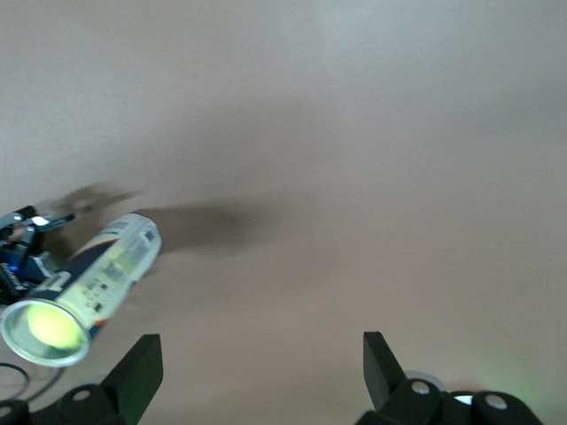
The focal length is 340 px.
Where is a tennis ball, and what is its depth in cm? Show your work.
Pixel: (50, 323)
Edges: (28, 316), (80, 337)
Apparent size = sqrt((80 - 28)^2 + (337 - 316)^2) = 56 px
Physical size ≈ 5.1 cm
Depth = focal length * physical size / apparent size = 340 * 5.1 / 56 = 31.0 cm
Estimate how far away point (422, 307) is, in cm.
53.6
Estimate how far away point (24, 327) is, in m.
0.31
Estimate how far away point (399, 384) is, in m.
0.11
